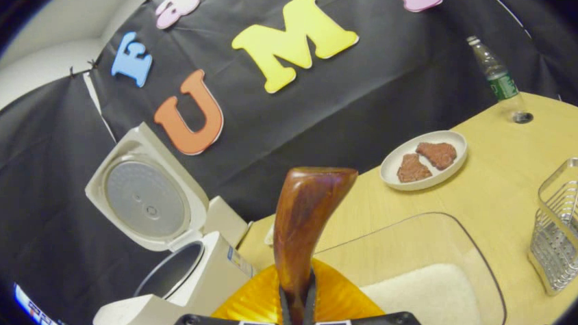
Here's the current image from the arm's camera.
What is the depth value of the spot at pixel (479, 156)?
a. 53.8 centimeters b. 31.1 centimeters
b
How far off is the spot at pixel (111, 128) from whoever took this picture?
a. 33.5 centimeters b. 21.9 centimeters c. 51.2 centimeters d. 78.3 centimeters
d
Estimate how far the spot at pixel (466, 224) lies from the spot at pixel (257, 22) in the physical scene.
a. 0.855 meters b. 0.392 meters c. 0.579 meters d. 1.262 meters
a
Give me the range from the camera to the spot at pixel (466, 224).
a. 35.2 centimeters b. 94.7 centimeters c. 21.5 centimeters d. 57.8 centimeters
c
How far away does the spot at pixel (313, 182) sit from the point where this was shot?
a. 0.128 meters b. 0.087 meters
b
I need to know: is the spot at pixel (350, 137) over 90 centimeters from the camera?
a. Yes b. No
b
